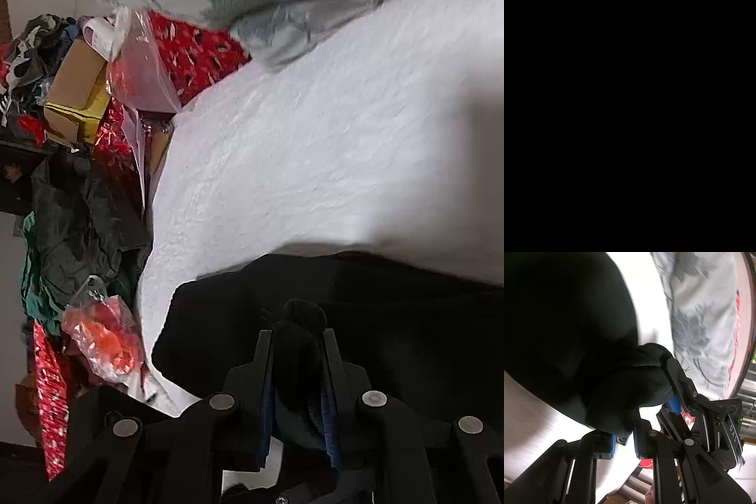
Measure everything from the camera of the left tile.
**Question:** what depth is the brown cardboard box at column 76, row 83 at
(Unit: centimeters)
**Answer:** 76.8 centimeters

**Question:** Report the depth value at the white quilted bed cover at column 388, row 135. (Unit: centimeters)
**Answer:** 19.1 centimeters

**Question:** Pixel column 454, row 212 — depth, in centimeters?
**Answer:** 14.5 centimeters

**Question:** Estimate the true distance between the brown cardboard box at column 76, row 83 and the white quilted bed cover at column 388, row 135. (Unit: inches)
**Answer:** 38.2 inches

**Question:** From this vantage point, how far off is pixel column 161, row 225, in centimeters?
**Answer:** 62.5 centimeters

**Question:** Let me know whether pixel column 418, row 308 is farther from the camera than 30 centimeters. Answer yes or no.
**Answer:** no

